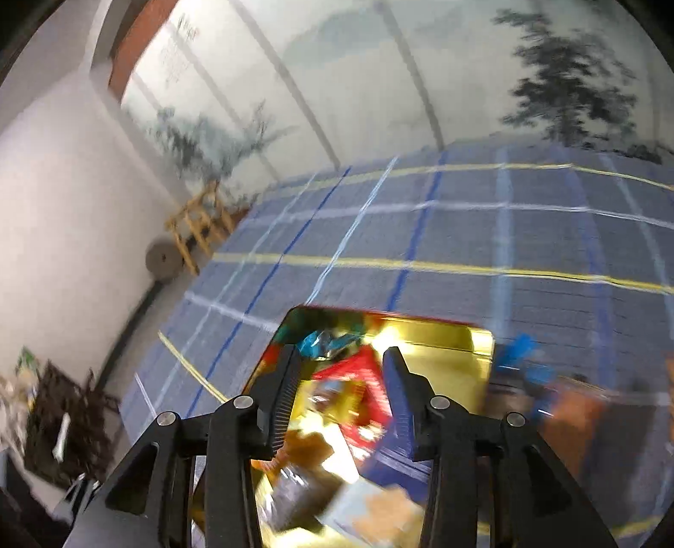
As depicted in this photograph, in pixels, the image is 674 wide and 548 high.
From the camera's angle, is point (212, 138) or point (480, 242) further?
point (212, 138)

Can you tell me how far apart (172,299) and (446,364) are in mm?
2800

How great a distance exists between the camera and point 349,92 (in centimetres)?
86.7

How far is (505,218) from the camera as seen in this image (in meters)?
0.260

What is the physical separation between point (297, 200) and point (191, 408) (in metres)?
0.450

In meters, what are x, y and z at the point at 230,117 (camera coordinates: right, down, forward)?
(-0.603, -0.897, 1.222)

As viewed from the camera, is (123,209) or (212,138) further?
(123,209)

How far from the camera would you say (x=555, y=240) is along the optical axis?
0.678 feet

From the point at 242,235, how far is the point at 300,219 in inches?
6.61

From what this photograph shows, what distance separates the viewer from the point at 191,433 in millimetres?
58

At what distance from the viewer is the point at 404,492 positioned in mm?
122

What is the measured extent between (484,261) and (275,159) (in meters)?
1.388

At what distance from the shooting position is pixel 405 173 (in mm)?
428

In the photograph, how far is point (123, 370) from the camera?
195.2 cm

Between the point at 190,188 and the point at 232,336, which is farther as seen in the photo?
the point at 190,188

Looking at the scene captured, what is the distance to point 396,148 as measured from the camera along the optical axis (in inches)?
39.12

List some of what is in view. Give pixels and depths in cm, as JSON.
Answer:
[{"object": "candy", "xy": [327, 341], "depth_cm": 24.4}]

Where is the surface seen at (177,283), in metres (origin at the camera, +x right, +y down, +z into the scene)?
(-1.777, 0.092, 2.554)
